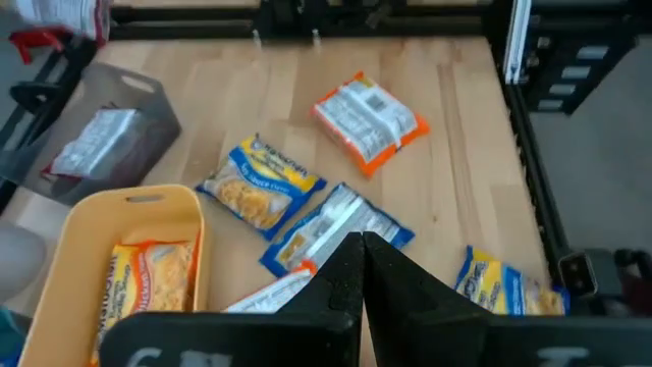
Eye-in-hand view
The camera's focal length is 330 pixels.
Would a ruler show the blue-and-yellow packet at pixel (263, 187) as wider than 30 cm? Return JSON.
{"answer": false}
Can you measure the blue-and-yellow packet at pixel (263, 187) to the bin at pixel (129, 215), in cm? Return JSON.
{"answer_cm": 16.1}
i need the depth for the blue-and-yellow packet at pixel (263, 187)
Use cm. Return JSON.
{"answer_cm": 42.1}
At what distance from the camera does the bin at pixel (129, 215) appear, in cm? Return JSON.
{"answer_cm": 39.2}
